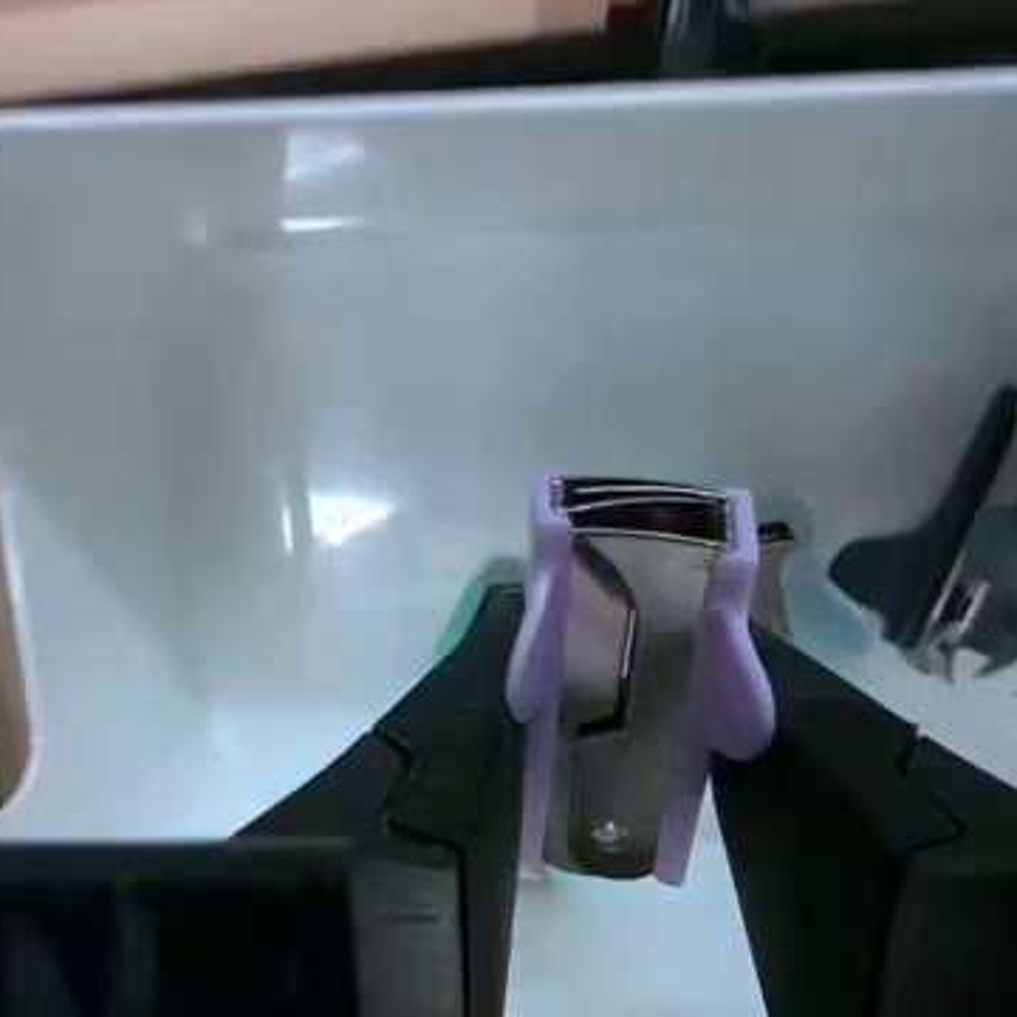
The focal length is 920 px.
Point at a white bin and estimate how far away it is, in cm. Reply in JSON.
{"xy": [269, 320], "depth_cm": 18.7}
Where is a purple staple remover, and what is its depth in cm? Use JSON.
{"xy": [639, 693], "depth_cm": 9.4}
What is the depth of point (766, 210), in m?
0.168
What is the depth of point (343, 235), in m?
0.181
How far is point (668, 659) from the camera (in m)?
0.093
